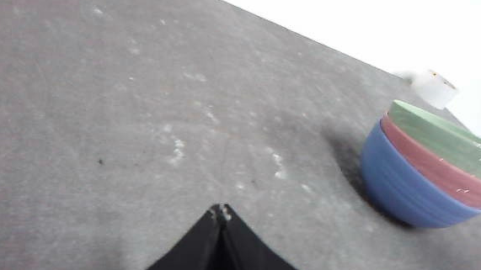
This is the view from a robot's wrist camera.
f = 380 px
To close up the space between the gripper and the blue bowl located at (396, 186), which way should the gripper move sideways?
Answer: right
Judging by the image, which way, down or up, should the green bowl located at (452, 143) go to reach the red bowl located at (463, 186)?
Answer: down
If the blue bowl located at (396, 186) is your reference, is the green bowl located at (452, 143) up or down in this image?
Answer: up
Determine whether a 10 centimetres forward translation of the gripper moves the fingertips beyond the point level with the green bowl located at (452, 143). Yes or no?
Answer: no
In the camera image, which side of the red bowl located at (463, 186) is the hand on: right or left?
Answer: left
